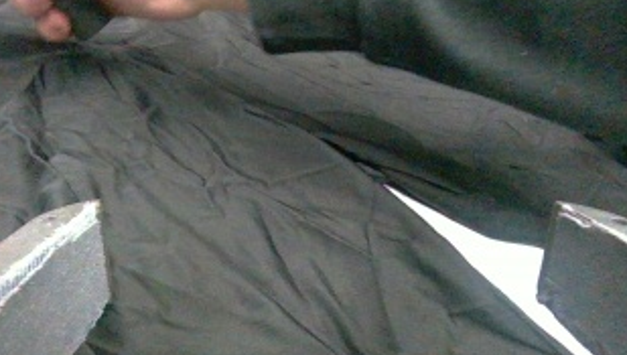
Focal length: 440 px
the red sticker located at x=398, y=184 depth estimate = not in view
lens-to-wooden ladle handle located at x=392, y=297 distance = not in view
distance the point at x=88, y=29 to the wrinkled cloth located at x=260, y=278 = 17.8 cm
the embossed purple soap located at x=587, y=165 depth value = not found
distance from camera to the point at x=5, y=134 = 21.1 cm
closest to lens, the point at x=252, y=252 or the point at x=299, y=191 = the point at x=252, y=252
